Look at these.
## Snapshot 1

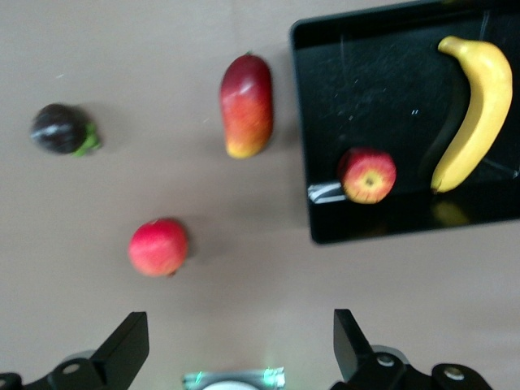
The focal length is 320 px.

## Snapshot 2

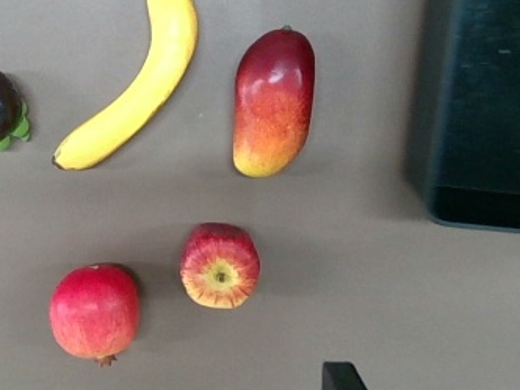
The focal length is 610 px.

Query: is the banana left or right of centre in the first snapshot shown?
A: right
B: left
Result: A
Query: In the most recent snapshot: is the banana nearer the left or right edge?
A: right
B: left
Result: B
